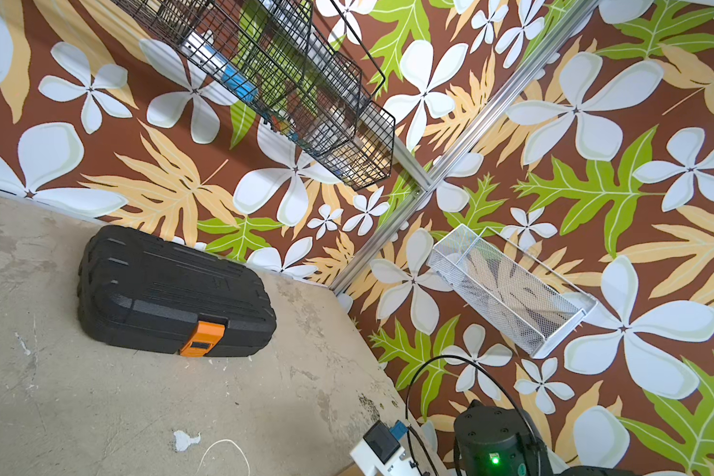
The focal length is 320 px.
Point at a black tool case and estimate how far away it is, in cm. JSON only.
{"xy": [154, 286], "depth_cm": 35.8}
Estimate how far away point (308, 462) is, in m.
0.421
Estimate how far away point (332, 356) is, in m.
0.651
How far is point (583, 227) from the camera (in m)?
0.641
